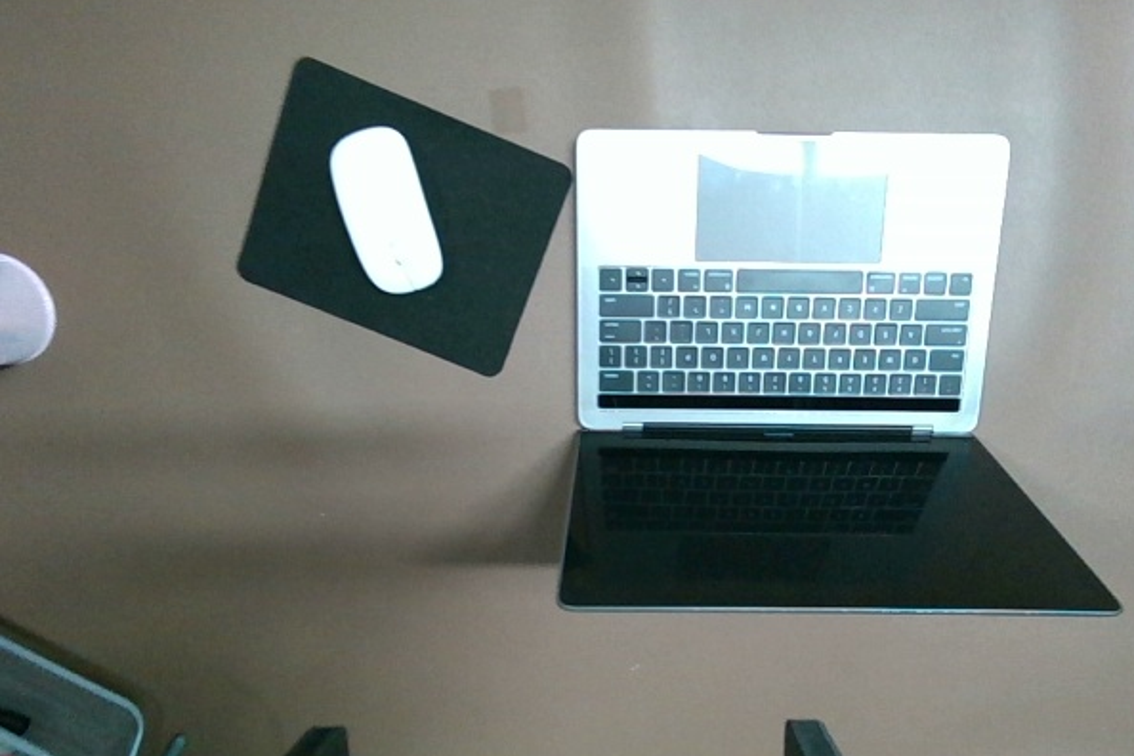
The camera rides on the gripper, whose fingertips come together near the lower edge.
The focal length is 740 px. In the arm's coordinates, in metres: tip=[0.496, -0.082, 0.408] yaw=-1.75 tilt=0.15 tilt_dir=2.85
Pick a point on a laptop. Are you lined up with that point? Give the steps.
Laptop: at (793, 359)
Spot straight below the gripper: (611, 413)
Error right in the image ≈ 0.135 m
Error up in the image ≈ 0.039 m
Image right, in the arm's axes = (cos(yaw), sin(yaw)) = (cos(-1.75), sin(-1.75)) = (-0.178, -0.984)
Image up, in the arm's axes = (-sin(yaw), cos(yaw)) = (0.984, -0.178)
Move = error right × image right + error up × image up = 0.135 × (-0.178, -0.984) + 0.039 × (0.984, -0.178) = (0.014, -0.140) m
Target = tip + move = (0.496, -0.082) + (0.014, -0.140) = (0.510, -0.222) m
Distance to move = √(0.014² + (-0.140)²) = 0.141 m
Lined up (within 0.02 m)? 0.141 ≥ 0.02, so no
